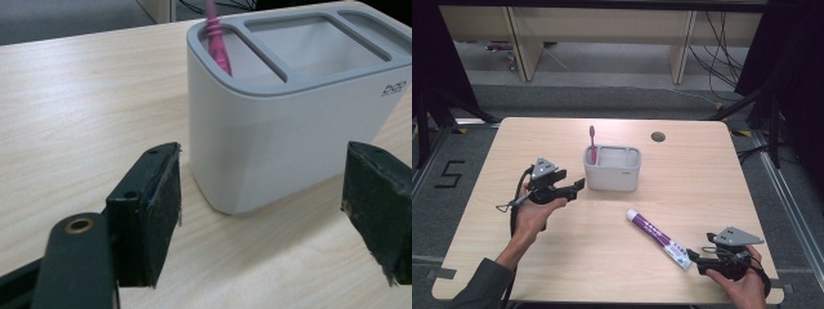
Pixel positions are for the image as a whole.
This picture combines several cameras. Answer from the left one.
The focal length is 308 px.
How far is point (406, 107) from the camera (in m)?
0.357
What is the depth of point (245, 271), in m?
0.196
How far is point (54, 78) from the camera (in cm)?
30.7
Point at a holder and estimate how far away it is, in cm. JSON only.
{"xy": [293, 121], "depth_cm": 16.8}
